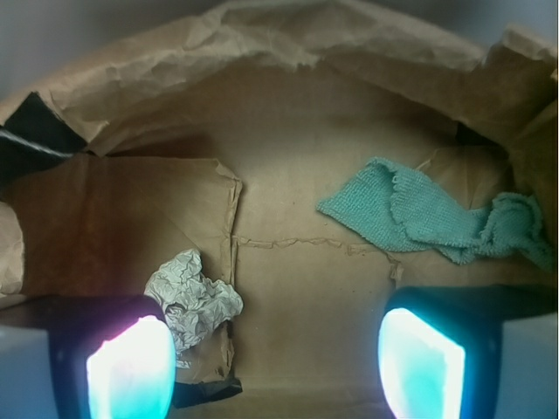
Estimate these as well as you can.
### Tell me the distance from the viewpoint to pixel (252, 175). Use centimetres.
Approximately 19 centimetres.

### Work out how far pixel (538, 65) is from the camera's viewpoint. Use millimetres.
Approximately 78 millimetres.

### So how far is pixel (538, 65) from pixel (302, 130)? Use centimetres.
Approximately 12 centimetres.

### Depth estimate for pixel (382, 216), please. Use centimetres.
Approximately 17 centimetres.

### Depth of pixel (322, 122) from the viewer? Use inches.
Approximately 7 inches.

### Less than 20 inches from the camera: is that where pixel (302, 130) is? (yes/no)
Yes.

